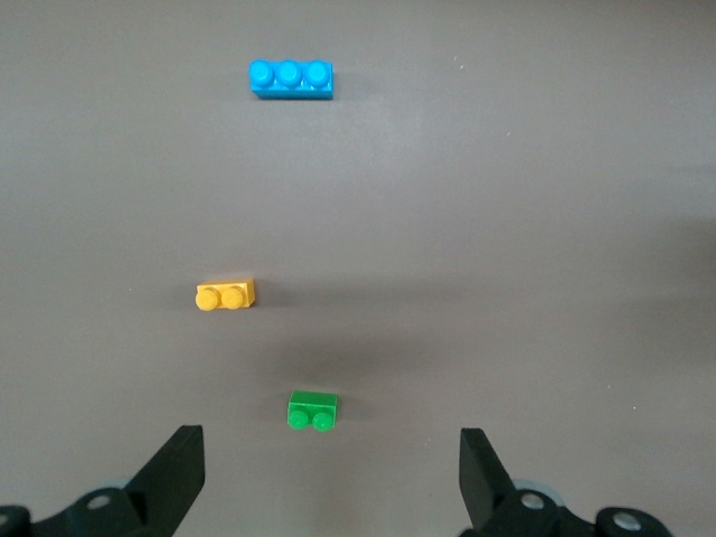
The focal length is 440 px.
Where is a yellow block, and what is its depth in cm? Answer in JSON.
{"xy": [229, 293], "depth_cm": 52.7}
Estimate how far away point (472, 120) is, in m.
0.545
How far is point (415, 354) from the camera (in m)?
0.600
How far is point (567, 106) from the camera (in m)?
0.544
